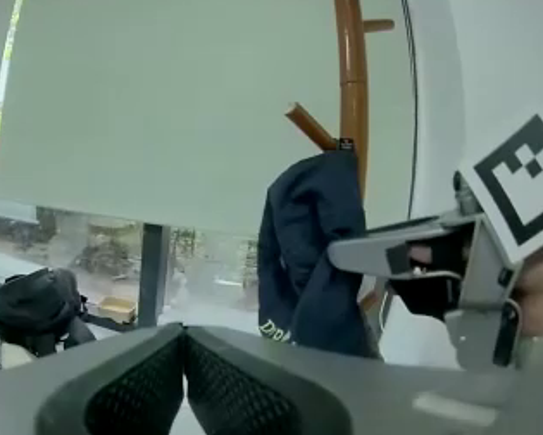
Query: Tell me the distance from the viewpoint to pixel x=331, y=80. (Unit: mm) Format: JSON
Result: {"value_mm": 858}
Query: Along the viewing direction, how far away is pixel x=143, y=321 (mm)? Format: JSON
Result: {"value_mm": 937}
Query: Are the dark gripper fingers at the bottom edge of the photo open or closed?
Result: The fingers at the bottom edge look closed, with their tips nearly touching.
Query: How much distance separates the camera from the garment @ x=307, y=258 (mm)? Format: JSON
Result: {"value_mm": 252}
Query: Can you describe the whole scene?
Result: A dark navy piece of fabric hangs on a wooden stand with pegs, in front of a window with a pale green blind mostly lowered. On the right, a grey gripper with a black and white square marker reaches toward the fabric, and a hand is partly visible beside it. A black bag-like item sits at the left, and the tips of another gripper show at the bottom.
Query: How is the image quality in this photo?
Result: The image is somewhat soft and low in resolution, with bright light washing out the area near the window.
